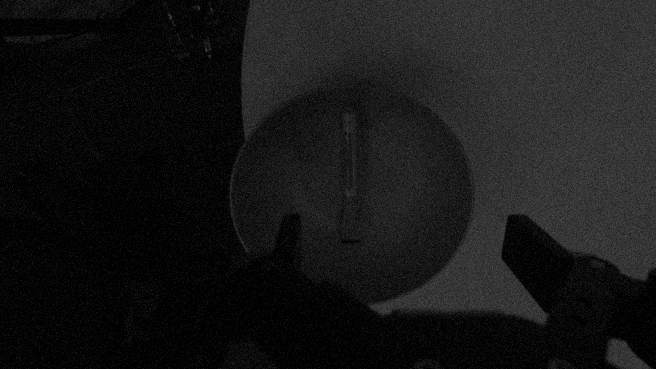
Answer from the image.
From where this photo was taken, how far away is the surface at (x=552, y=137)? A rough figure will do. Roughly 12 inches from the viewpoint.
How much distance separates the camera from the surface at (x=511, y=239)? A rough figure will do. Looks like 6 inches.
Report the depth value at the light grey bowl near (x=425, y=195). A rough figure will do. The camera is 12 inches from the light grey bowl near (x=425, y=195).
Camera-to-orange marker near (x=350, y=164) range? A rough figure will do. About 12 inches from the camera.
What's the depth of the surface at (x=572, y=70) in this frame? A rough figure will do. Its depth is about 11 inches.
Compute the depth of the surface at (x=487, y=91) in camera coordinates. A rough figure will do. 12 inches, roughly.
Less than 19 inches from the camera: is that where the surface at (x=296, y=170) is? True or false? true
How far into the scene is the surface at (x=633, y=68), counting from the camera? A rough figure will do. Approximately 11 inches.
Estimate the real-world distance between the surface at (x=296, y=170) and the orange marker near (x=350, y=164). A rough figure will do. Around 2 inches, point to point.
